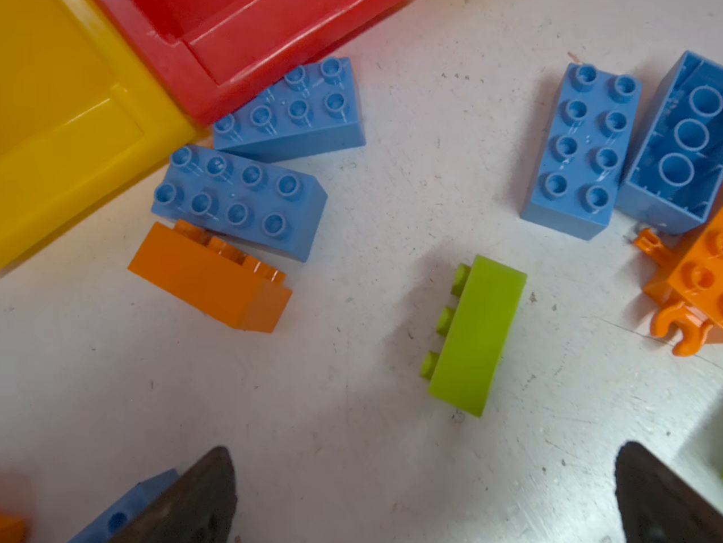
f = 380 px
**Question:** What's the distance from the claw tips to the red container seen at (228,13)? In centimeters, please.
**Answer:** Approximately 16.3 cm.

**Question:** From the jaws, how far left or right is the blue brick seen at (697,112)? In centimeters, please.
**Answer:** 11.3 cm to the right, approximately.

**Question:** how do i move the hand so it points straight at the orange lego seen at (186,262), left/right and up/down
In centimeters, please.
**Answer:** Roughly 8.5 cm to the left and 2.2 cm up.

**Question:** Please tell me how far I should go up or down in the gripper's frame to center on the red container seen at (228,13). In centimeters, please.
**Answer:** For the arm to point straight at the red container seen at (228,13), its up/down shift in the end effector's frame is 9.9 cm up.

